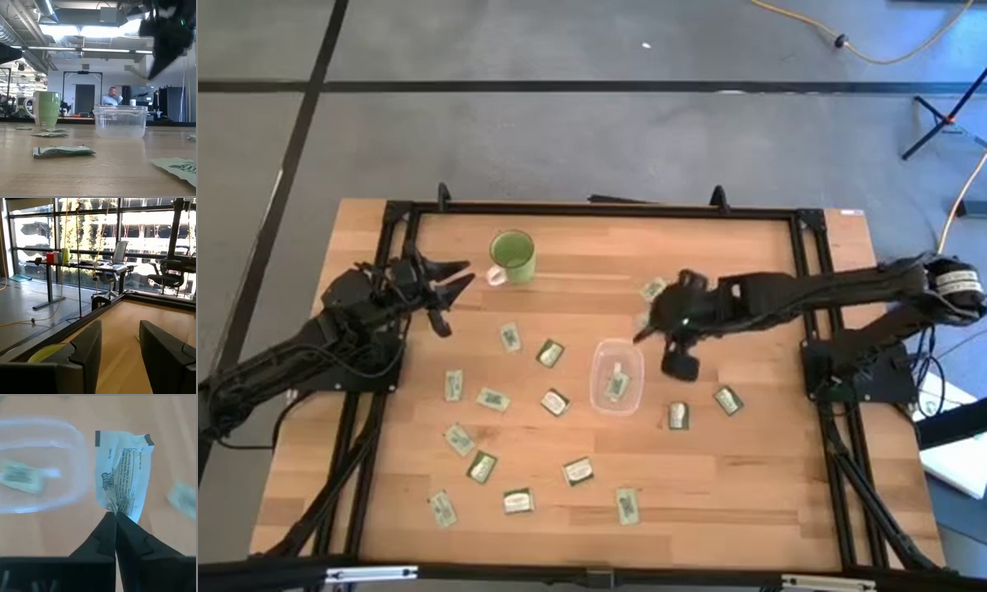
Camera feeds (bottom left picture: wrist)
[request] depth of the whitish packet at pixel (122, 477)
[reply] About 10.9 centimetres
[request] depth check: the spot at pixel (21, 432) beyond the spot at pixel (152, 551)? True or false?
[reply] True
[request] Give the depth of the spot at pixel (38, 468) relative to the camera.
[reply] About 22.3 centimetres
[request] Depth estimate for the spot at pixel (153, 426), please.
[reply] About 26.0 centimetres
